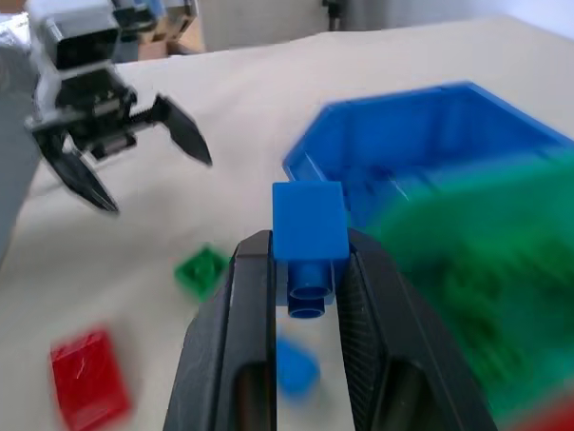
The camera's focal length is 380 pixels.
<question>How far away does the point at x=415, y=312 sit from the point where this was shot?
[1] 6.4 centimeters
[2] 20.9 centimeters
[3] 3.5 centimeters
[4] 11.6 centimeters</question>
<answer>[1] 6.4 centimeters</answer>
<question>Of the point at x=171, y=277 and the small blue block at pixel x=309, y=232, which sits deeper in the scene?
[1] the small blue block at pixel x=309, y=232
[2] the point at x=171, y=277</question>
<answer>[2] the point at x=171, y=277</answer>
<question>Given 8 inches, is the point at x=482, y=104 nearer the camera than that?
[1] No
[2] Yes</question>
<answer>[1] No</answer>
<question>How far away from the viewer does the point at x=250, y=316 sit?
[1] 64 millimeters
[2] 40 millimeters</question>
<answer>[1] 64 millimeters</answer>
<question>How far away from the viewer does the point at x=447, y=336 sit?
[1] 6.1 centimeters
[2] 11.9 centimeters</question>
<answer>[1] 6.1 centimeters</answer>
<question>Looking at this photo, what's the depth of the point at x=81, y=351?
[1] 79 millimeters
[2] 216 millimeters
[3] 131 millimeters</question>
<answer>[2] 216 millimeters</answer>
